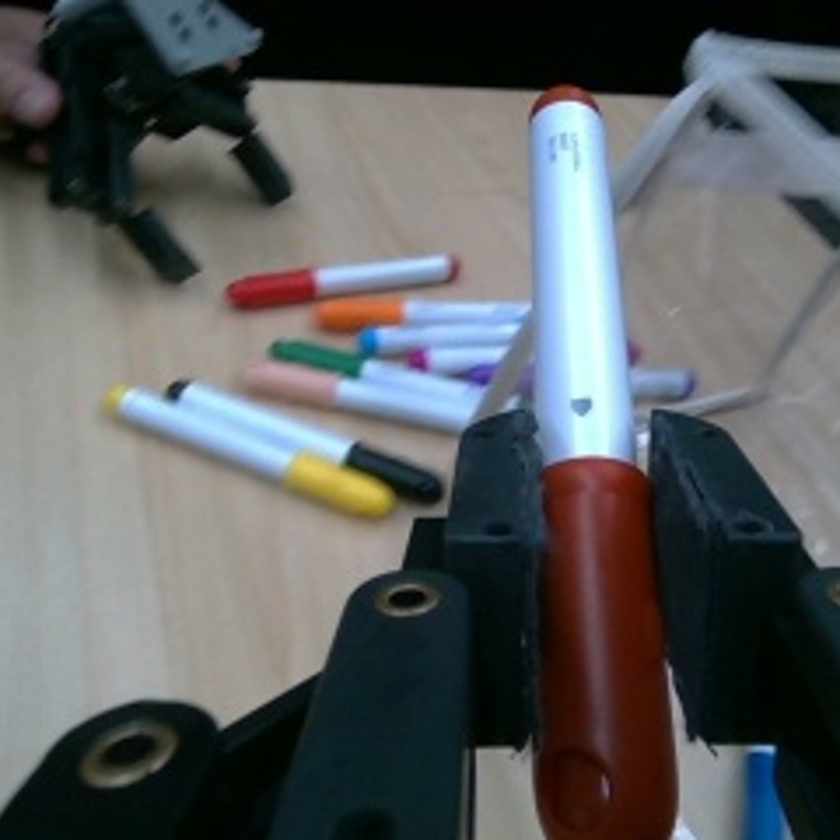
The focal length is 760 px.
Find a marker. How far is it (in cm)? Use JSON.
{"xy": [309, 474], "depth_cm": 33.2}
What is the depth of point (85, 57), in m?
0.368
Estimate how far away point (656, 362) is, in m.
0.463
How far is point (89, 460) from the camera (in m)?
0.327
